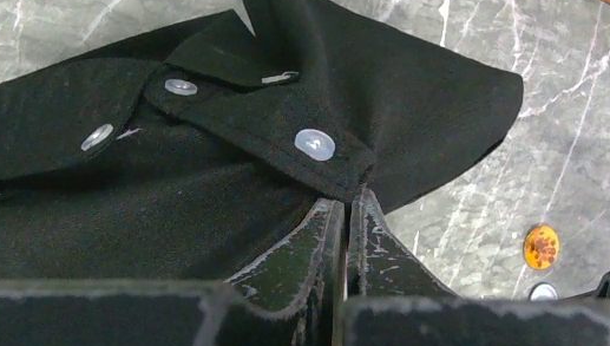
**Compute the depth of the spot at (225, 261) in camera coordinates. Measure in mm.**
241 millimetres

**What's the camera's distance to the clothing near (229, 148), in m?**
0.255 metres

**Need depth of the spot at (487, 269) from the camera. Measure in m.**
0.469 metres

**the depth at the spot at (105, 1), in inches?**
13.3 inches

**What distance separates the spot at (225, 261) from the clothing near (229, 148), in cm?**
5.4 centimetres

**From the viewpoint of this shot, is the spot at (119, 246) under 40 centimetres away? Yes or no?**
yes

